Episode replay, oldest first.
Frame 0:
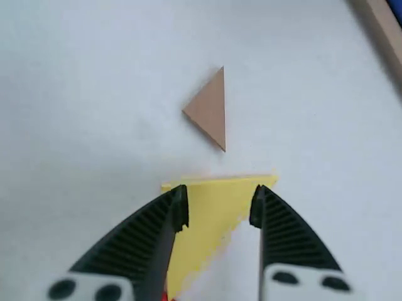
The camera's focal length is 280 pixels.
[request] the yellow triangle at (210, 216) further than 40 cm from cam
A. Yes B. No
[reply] B. No
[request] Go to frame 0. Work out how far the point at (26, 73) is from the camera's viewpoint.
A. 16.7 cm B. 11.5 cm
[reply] A. 16.7 cm
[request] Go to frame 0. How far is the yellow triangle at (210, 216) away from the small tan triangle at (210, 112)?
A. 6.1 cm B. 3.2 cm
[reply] A. 6.1 cm
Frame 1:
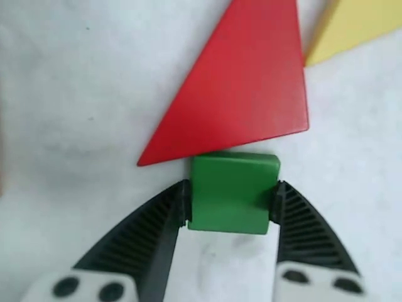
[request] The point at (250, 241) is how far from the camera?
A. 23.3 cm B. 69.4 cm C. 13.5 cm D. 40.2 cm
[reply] C. 13.5 cm
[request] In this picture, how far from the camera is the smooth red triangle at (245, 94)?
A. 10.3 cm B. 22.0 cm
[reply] A. 10.3 cm
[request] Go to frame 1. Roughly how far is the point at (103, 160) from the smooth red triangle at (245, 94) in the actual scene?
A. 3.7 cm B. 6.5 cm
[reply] B. 6.5 cm
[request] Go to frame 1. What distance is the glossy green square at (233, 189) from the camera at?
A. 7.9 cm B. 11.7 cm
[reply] B. 11.7 cm
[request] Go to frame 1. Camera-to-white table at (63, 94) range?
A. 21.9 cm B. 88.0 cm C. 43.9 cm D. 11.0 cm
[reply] D. 11.0 cm
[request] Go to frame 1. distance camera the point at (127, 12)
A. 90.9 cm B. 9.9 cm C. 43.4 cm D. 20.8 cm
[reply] B. 9.9 cm
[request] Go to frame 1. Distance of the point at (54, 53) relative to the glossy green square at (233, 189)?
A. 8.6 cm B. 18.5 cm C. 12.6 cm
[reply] A. 8.6 cm
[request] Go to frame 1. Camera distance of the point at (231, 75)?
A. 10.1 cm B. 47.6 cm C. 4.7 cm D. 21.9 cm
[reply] A. 10.1 cm
